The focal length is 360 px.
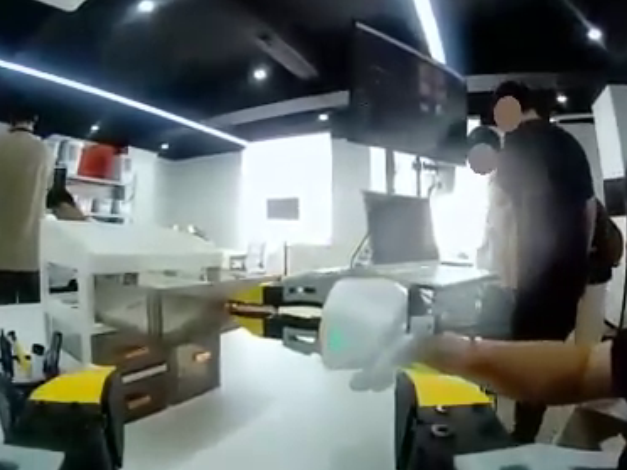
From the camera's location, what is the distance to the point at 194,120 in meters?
4.915

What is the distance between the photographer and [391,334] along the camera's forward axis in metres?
0.255

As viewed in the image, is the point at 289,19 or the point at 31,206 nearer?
the point at 31,206

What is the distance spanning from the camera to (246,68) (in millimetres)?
3665

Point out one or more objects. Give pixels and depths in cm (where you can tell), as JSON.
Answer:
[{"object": "wall screen", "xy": [405, 98], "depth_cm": 99.0}, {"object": "black mesh pen holder", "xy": [9, 386]}]

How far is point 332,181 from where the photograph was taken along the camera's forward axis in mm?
5250

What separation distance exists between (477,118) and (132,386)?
4.958 m

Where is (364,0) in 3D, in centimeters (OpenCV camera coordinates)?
(50.5, -192.9, 249.7)

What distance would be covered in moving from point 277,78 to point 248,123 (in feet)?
4.674

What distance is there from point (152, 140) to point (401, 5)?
4.425 metres

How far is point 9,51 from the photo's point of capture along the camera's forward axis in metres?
2.281

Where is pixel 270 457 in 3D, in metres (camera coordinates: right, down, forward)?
(-0.038, 0.249, 0.339)

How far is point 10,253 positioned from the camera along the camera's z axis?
1190mm

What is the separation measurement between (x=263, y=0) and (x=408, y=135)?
2.300 m

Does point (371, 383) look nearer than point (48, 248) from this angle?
Yes

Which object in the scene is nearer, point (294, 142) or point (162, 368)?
point (162, 368)

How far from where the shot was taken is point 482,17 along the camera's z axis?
2447 mm

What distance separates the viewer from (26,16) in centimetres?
189.4
